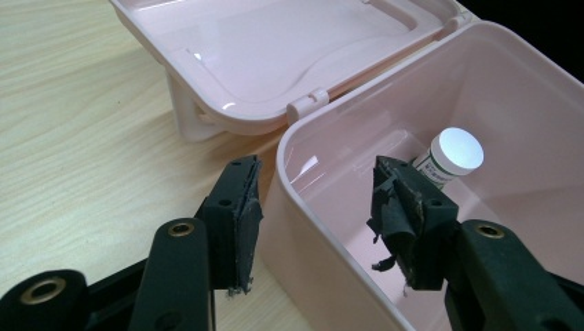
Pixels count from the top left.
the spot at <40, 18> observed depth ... 289 mm.
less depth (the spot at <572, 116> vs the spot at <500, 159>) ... The spot at <572, 116>.
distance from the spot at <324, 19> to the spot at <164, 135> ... 163 mm.
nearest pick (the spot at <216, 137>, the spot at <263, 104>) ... The spot at <263, 104>.
